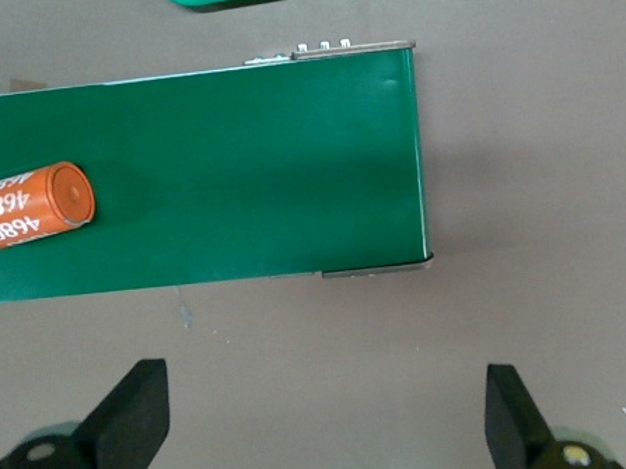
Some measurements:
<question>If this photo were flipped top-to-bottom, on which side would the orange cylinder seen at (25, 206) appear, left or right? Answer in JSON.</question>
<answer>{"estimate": "left"}</answer>
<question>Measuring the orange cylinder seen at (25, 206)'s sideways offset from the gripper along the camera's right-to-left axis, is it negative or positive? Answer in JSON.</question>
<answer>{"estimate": "positive"}</answer>
